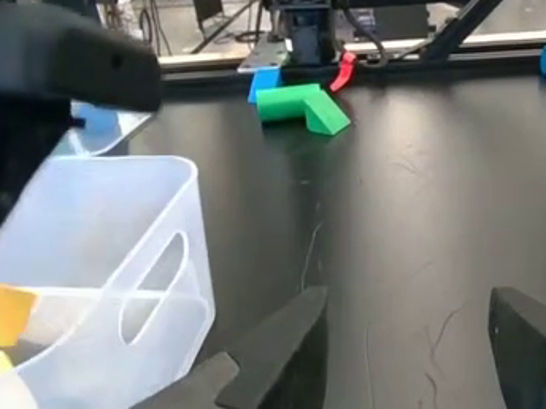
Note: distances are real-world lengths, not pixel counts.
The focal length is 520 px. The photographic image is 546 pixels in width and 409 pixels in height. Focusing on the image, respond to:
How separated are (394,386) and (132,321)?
11.3 centimetres

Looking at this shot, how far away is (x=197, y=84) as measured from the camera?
2.009 feet

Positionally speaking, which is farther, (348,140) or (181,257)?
(348,140)

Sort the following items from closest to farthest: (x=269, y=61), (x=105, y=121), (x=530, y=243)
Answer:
(x=530, y=243) → (x=105, y=121) → (x=269, y=61)

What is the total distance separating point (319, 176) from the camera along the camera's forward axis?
39.5cm

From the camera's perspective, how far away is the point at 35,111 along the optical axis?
0.210 metres

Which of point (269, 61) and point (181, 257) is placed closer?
point (181, 257)

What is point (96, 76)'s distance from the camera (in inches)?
6.99

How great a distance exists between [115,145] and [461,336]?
378 millimetres

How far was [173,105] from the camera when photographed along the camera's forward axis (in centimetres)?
57.7

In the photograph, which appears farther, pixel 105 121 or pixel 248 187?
pixel 105 121

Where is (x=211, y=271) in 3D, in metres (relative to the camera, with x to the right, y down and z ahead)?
(-0.035, 0.040, 0.314)

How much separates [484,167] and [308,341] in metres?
0.330

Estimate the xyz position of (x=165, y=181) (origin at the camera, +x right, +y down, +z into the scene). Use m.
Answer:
(-0.049, -0.011, 0.256)

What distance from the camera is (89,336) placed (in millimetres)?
189

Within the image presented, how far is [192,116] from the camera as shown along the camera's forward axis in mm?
542

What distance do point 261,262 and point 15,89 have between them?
0.607 feet

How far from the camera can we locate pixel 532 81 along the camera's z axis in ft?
1.652

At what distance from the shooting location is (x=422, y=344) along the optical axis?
236mm

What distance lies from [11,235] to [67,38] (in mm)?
168

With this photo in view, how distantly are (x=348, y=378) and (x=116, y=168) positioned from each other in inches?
5.75

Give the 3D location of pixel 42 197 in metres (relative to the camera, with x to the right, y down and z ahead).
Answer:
(-0.113, -0.003, 0.280)

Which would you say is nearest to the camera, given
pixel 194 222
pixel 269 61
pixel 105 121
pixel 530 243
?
pixel 194 222
